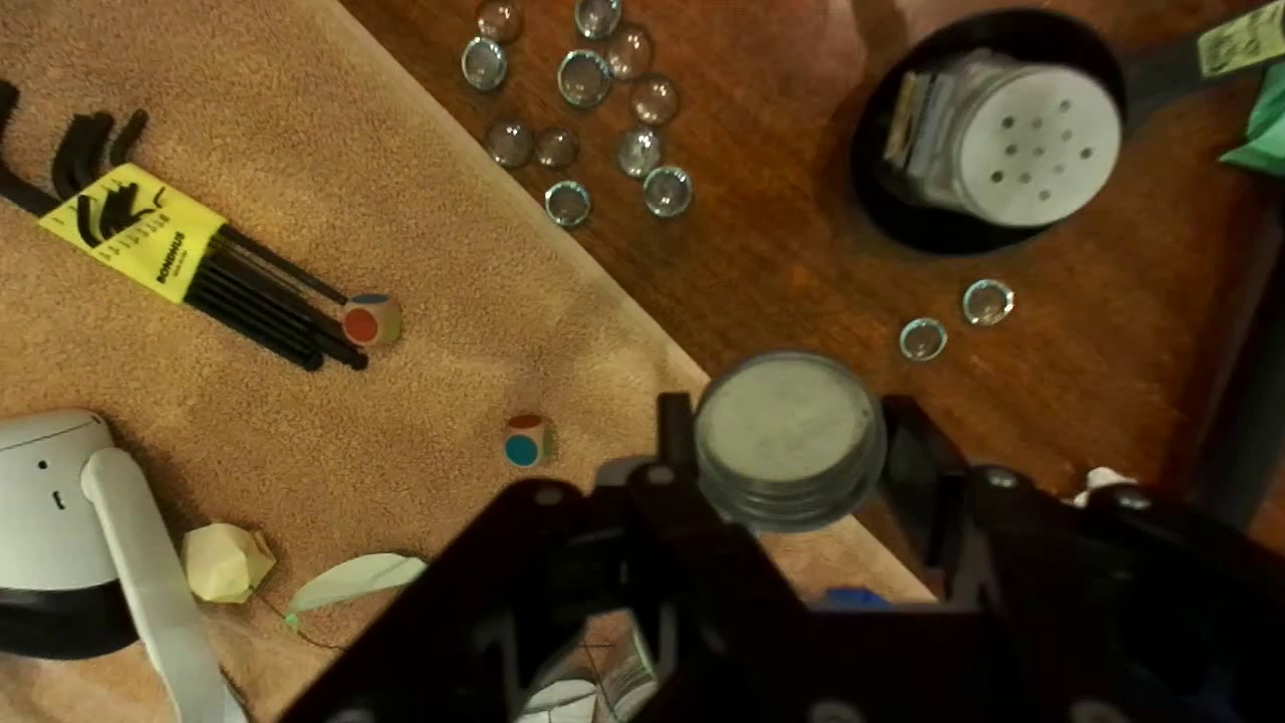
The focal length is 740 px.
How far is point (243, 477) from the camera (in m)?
0.39
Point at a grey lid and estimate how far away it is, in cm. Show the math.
Position in the image: (782, 417)
Opposite edges: (790, 351), (790, 532)
Size in pixels = 532 - 351 = 181 px
True size: about 4.5 cm
Depth = focal length * true size / size in pixels = 740 * 4.5 / 181 = 18.4 cm
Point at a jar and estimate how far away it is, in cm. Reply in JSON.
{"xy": [1040, 147], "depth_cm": 19.4}
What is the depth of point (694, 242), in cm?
32.2
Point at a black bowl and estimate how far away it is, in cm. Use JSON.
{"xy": [872, 187], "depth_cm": 27.3}
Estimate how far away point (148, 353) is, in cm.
36.9
